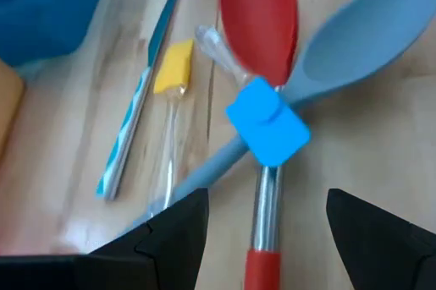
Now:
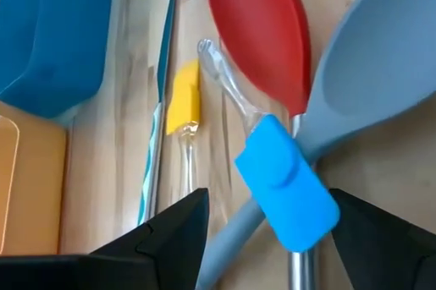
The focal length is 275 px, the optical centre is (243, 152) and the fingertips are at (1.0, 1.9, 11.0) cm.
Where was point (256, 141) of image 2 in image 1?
[247, 94]
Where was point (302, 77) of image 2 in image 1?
[289, 57]
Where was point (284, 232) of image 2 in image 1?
[264, 152]
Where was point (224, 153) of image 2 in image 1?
[206, 115]
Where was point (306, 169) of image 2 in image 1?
[289, 111]
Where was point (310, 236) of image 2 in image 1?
[283, 153]
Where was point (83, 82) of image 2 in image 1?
[64, 36]
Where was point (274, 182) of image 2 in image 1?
[260, 121]
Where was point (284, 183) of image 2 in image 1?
[268, 122]
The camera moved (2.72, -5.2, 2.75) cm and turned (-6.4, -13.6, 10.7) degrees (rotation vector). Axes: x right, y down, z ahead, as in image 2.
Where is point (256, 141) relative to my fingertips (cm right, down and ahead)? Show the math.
Same point in image 1: (247, 94)
Lens distortion: small
With the camera's turn undone = (247, 94) rotated by (6.4, 13.6, -10.7) degrees = (300, 53)
Parallax in y = 53 - 141 = -88 px
Pixels from centre = 53 - 152 = -99 px
Depth = (focal length * move down - pixels from centre * move ahead) / parallax = (275 * (-5.2) - (-99) * 2.75) / (-88) = (-1430 - (-272.25)) / (-88) = -1157.75 / (-88) = 13.2 cm
Right of the camera = (x - centre x) * depth / focal length = (256 - 243) * 13.2 / 275 = 0.6 cm
Down from the camera = (y - centre y) * depth / focal length = (141 - 152) * 13.2 / 275 = -0.5 cm
Offset = (right, down, depth) - fingertips = (0.6, -0.5, 13.2) - (1.0, 1.9, 11.0) = (-0.4, -2.4, 2.2) cm
Would the fingertips close on that exact spot? no
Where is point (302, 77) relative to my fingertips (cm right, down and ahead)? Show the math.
Same point in image 1: (289, 57)
Lens distortion: small
With the camera's turn undone = (289, 57) rotated by (6.4, 13.6, -10.7) degrees = (340, -1)
Parallax in y = -1 - 77 = -78 px
Pixels from centre = -1 - 152 = -153 px
Depth = (focal length * move down - pixels from centre * move ahead) / parallax = (275 * (-5.2) - (-153) * 2.75) / (-78) = (-1430 - (-420.75)) / (-78) = -1009.25 / (-78) = 12.9 cm
Right of the camera = (x - centre x) * depth / focal length = (302 - 243) * 12.9 / 275 = 2.8 cm
Down from the camera = (y - centre y) * depth / focal length = (77 - 152) * 12.9 / 275 = -3.5 cm
Offset = (right, down, depth) - fingertips = (2.8, -3.5, 12.9) - (1.0, 1.9, 11.0) = (1.8, -5.4, 1.9) cm
Would the fingertips close on that exact spot? no
